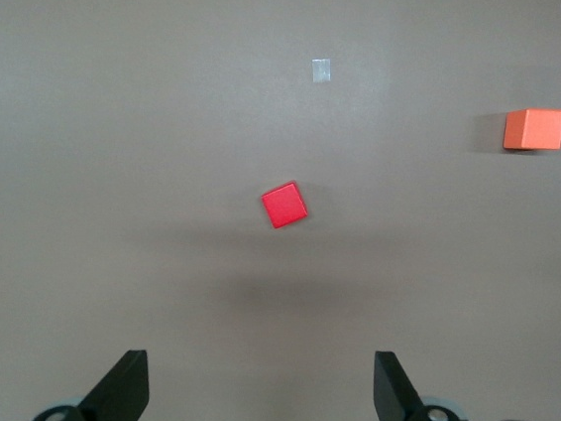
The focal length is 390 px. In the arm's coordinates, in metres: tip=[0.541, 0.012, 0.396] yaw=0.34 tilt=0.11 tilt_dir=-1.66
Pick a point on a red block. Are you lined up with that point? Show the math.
Red block: at (283, 206)
Spot straight below the gripper: (291, 209)
Gap right in the image ≈ -0.011 m
Gap up in the image ≈ 0.006 m
Image right, in the arm's axes = (cos(yaw), sin(yaw)) = (cos(0.34), sin(0.34)) = (0.943, 0.333)
Image up, in the arm's axes = (-sin(yaw), cos(yaw)) = (-0.333, 0.943)
Move = gap right × image right + gap up × image up = -0.011 × (0.943, 0.333) + 0.006 × (-0.333, 0.943) = (-0.012, 0.002) m
Goal = tip + move = (0.541, 0.012) + (-0.012, 0.002) = (0.529, 0.014) m
Distance to move = √((-0.012)² + 0.002²) = 0.012 m
Lined up (within 0.02 m)? 0.012 < 0.02, so yes
